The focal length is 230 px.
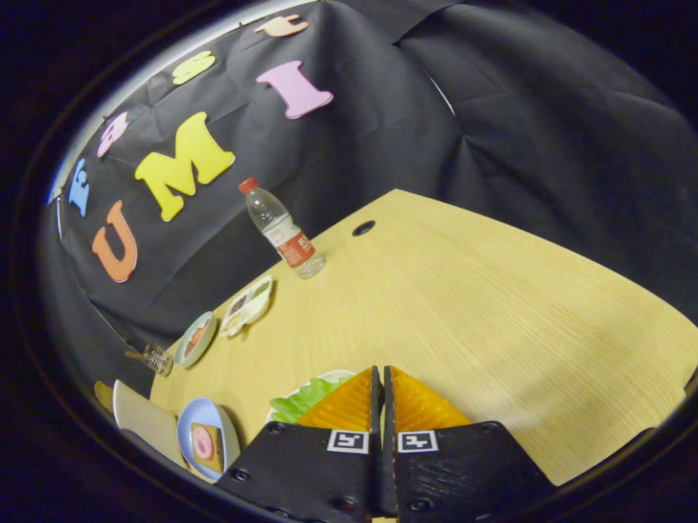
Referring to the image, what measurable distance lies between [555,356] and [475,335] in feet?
0.241

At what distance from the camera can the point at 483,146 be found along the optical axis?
0.575m

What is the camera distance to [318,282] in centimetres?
40.9

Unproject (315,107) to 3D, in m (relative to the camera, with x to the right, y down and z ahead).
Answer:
(-0.140, -0.567, 0.589)

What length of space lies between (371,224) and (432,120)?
551 mm

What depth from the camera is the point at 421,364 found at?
6.76 inches

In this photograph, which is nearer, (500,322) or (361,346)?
(500,322)

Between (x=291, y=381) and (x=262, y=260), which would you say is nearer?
(x=291, y=381)

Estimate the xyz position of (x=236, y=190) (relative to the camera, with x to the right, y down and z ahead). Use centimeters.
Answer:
(-37.2, -25.7, 66.0)

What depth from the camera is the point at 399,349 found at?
19.9 centimetres

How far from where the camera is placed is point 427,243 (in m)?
0.322

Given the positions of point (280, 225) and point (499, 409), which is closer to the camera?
point (499, 409)

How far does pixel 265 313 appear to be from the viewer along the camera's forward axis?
1.380 ft

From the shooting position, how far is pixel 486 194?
2.362 feet

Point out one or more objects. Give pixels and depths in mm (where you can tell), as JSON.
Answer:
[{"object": "green-rimmed dish", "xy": [196, 338]}, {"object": "blue plate", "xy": [192, 419]}, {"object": "white round plate", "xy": [335, 375], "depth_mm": 190}, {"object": "white divided tray", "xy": [247, 306], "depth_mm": 468}]

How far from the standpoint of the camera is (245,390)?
26.4 centimetres

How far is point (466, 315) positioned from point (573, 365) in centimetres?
11.3

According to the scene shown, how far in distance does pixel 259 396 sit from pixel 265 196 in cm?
36.3
